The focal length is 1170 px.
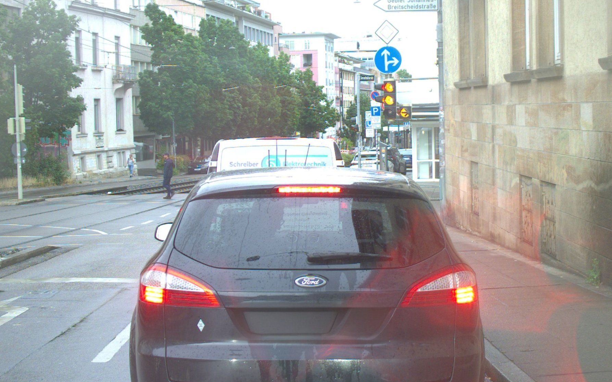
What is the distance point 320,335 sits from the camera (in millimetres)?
5215

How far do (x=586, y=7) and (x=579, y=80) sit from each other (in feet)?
2.90

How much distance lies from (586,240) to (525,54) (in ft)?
14.4

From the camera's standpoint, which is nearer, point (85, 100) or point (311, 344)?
point (311, 344)

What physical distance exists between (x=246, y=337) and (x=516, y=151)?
12.9 meters

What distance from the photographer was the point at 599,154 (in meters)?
12.8

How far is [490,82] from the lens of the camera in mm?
19189

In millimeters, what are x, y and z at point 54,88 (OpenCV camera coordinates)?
(-13825, -5597, 64507)

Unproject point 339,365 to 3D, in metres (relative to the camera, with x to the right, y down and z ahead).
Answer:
(0.15, 0.77, 5.21)

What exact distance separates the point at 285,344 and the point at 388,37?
19.8 metres

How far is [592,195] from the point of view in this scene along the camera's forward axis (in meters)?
13.1

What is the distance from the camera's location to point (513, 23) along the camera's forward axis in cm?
1765

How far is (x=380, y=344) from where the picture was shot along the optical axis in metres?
5.27

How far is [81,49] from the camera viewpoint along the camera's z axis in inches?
2844

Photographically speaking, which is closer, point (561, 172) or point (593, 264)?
point (593, 264)

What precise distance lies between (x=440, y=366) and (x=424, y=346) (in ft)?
0.47

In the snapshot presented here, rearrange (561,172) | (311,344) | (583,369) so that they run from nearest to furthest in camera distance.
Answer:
1. (311,344)
2. (583,369)
3. (561,172)

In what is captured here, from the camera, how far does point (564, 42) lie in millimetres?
15109

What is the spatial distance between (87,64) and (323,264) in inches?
2744

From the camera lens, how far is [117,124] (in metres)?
78.6

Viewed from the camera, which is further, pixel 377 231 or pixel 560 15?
pixel 560 15

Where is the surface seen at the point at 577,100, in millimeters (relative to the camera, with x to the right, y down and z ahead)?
(3162, -1049, 13638)

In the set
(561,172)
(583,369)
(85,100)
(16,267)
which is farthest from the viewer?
(85,100)
